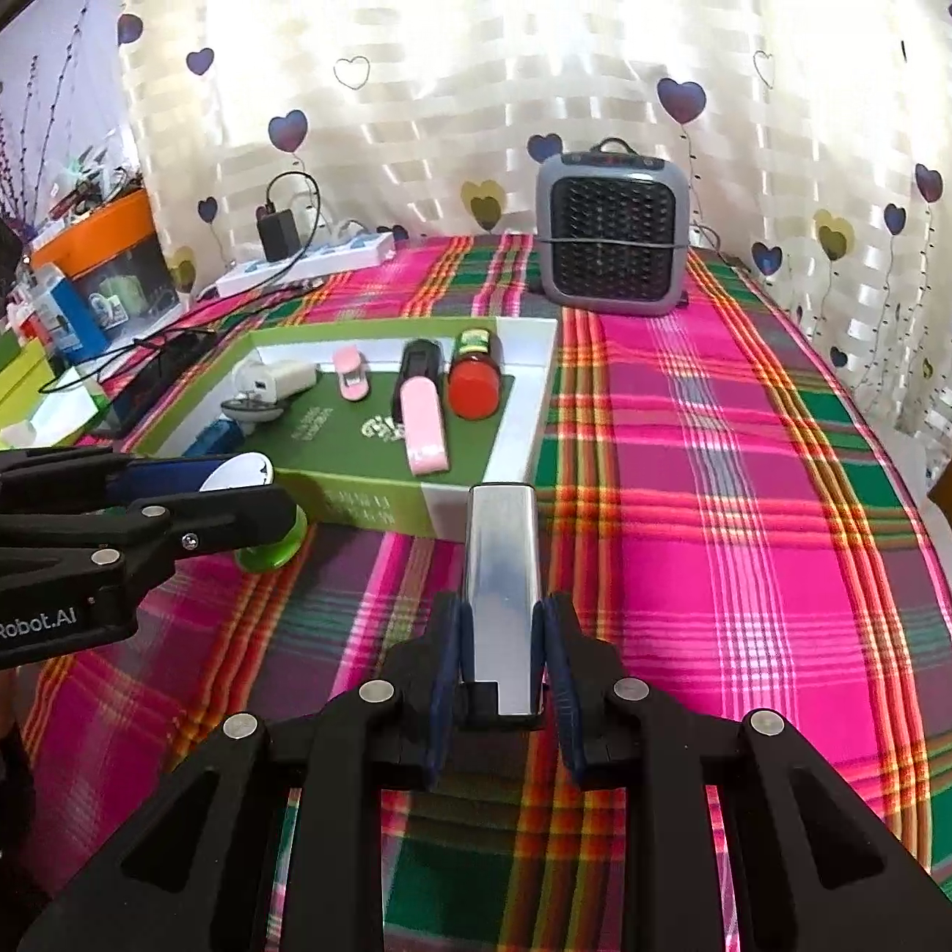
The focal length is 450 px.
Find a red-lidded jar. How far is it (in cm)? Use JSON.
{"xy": [473, 377], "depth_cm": 23.2}
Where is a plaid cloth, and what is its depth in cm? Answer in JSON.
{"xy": [734, 532], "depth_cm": 18.7}
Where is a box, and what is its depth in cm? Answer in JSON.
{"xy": [428, 506], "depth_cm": 18.1}
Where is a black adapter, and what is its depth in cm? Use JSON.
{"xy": [278, 228], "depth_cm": 46.4}
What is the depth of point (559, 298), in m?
0.336
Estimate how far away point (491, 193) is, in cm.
49.5
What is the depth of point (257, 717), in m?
0.067
